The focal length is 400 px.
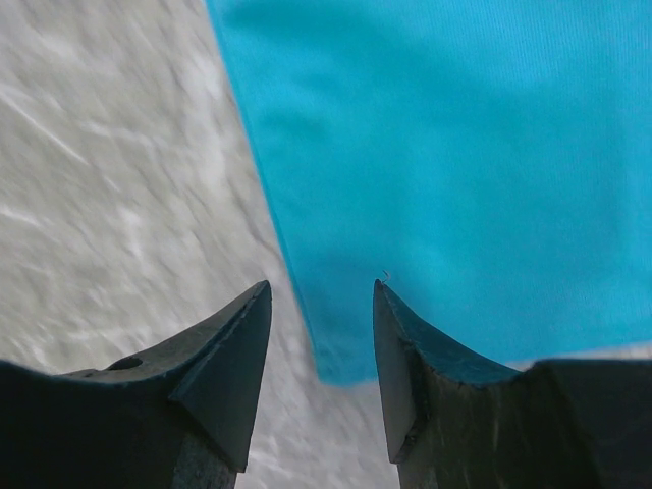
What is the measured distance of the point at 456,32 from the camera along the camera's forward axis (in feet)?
0.430

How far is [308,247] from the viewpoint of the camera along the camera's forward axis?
0.166 metres

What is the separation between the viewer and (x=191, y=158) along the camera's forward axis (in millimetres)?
157

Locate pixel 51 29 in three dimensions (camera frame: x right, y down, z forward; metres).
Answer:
(-0.102, -0.077, 0.143)

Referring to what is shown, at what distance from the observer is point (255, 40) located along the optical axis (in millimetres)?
137

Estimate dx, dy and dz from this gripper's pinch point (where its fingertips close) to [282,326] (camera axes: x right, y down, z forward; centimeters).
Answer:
(-1.8, 2.0, 3.5)

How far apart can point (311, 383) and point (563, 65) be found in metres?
0.168

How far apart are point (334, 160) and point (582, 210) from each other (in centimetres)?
9.5

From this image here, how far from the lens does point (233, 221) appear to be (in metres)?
0.166

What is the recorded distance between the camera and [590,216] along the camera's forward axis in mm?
151

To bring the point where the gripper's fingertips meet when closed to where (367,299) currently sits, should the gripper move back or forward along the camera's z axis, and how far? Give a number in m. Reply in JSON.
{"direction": "forward", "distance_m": 0.024}

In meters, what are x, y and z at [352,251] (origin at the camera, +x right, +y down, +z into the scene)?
(0.008, 0.004, 0.166)

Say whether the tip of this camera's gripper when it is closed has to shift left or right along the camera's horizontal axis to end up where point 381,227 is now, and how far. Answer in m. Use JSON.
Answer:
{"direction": "right", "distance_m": 0.024}

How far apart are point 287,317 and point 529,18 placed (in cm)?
14.6

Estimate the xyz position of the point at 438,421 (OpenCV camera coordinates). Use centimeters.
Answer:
(1.4, 2.4, 5.4)

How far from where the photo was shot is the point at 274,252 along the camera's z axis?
0.170 metres

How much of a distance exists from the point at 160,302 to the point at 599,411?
18.5 centimetres

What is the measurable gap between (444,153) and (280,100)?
6.3 centimetres

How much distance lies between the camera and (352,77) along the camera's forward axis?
140 millimetres

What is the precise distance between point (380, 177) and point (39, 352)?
0.196 metres

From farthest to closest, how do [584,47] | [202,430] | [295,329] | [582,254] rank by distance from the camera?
1. [295,329]
2. [582,254]
3. [584,47]
4. [202,430]

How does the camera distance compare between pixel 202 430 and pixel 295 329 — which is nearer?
pixel 202 430

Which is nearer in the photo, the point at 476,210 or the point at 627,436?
the point at 627,436

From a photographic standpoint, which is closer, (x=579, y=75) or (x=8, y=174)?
(x=579, y=75)

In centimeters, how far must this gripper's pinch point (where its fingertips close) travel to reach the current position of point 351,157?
5.2

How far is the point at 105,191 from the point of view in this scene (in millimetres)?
166

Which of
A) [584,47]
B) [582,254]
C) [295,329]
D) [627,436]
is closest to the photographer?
[627,436]
